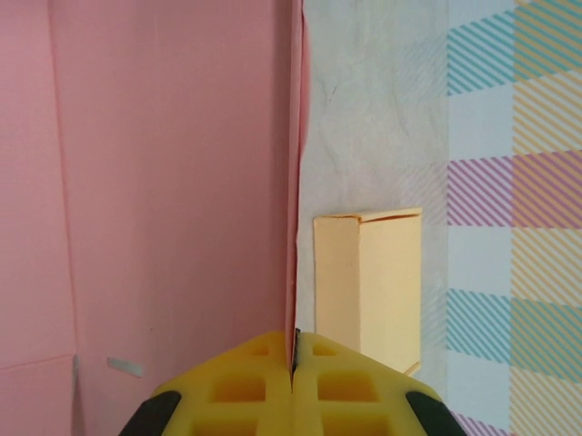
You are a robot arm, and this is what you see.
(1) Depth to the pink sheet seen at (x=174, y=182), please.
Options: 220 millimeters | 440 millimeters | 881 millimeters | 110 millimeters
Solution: 110 millimeters
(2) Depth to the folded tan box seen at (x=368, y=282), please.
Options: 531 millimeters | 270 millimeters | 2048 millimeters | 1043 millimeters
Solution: 270 millimeters
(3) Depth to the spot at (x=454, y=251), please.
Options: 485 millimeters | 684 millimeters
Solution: 485 millimeters
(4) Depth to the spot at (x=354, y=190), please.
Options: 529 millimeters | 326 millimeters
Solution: 326 millimeters
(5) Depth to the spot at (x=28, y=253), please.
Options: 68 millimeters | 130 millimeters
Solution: 130 millimeters
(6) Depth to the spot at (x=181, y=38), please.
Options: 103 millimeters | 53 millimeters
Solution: 103 millimeters
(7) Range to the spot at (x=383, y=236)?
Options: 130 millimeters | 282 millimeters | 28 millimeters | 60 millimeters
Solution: 282 millimeters
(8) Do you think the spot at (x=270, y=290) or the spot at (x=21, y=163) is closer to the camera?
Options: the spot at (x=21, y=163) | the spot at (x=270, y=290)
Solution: the spot at (x=270, y=290)
